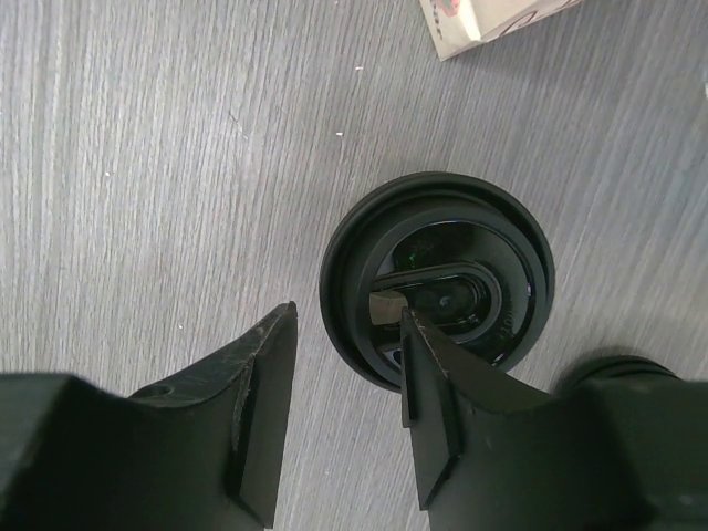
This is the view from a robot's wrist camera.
### Compute the depth of the spot at pixel column 434, row 393 in camera coordinates. (Unit: centimetres) A rough figure will do. Don't use digits.
Nine centimetres.

### Estimate the real-world distance between the spot at pixel column 420, row 454 and the spot at pixel column 496, row 295. (Unit: centimetres) A rough figure will do. Don't use digits.
Seven centimetres.

### Of the spot at pixel column 116, row 368 and the spot at pixel column 506, row 207, which is a longer way from the camera?
The spot at pixel column 116, row 368.

### From the camera, how far is the spot at pixel column 216, row 146? (Unit: centimetres) A rough figure will do. Don't use digits.
Twenty-three centimetres.

### How much is the distance from the spot at pixel column 385, row 222 to the spot at pixel column 116, row 368? (Unit: centimetres) A rough figure will do. Don't use digits.
Twenty-one centimetres.

### So how far away from us is the spot at pixel column 385, row 222 in this picture? (Unit: centimetres) A rough figure will do. Don't use digits.
Fifteen centimetres.

